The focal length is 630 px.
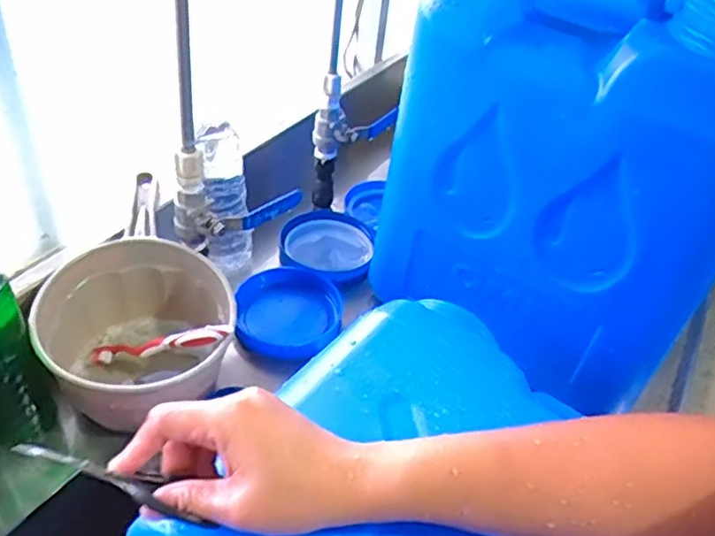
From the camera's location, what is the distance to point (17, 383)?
55.3 centimetres

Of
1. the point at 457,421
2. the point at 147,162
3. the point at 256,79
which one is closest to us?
the point at 457,421

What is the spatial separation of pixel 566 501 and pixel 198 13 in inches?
27.96

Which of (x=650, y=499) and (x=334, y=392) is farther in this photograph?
(x=334, y=392)

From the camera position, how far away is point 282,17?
2.476ft

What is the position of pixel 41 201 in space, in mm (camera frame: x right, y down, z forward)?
(-339, -72, 689)

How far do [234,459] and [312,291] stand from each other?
16.57 inches

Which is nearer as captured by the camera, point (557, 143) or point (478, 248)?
point (557, 143)

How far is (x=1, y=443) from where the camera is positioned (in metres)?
0.58

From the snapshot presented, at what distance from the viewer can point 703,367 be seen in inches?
28.66

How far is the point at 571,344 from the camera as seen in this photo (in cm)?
58.6

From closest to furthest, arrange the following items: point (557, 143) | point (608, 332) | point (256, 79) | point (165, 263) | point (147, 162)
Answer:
point (557, 143) → point (608, 332) → point (165, 263) → point (147, 162) → point (256, 79)

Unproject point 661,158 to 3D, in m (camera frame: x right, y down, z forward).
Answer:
(0.229, -0.082, 0.471)

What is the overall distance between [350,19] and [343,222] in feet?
1.48

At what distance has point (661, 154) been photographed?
1.541 ft

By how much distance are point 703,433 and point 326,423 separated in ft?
0.75

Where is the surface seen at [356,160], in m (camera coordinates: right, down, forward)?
(-0.002, -0.198, 1.165)

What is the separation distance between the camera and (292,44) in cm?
76.1

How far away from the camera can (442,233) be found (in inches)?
24.49

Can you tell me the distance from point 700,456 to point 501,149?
11.66 inches

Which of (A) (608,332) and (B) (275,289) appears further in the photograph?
(B) (275,289)

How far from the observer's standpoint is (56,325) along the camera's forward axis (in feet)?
1.97

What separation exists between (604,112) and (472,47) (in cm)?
12.5
